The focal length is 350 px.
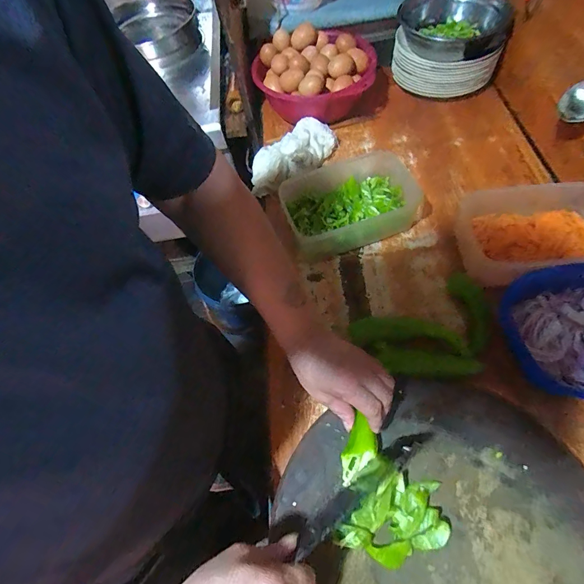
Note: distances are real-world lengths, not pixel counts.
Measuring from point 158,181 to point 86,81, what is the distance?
0.432ft

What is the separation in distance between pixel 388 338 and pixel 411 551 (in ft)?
0.78

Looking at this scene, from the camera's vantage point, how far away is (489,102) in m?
0.72

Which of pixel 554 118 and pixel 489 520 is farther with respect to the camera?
pixel 554 118

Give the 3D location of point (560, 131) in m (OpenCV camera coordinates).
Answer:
(0.448, -0.267, 0.561)

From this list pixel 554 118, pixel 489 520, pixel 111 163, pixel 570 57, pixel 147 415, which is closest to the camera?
pixel 111 163

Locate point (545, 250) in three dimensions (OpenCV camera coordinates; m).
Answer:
(0.391, -0.064, 0.523)

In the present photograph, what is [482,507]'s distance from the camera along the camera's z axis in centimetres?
37.8

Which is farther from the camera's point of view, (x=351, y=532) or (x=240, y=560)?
(x=351, y=532)

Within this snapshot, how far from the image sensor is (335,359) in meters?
0.39

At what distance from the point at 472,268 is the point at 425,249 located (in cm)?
8.0

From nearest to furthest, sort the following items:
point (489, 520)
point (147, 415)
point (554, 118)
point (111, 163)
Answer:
point (111, 163) → point (147, 415) → point (489, 520) → point (554, 118)

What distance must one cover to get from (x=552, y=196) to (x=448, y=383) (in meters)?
0.36

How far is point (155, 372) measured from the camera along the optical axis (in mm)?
260

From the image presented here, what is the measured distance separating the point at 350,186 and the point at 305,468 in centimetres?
48.0

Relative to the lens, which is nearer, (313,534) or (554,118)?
(313,534)

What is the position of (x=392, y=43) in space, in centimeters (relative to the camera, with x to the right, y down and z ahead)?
(23.0, -57.0, 77.4)

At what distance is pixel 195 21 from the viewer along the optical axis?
1.10m

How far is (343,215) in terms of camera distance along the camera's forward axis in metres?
0.61

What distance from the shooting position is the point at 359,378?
0.38 meters

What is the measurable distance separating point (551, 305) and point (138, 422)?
0.54 m

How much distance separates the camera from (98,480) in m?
0.23

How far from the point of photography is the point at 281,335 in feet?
1.33
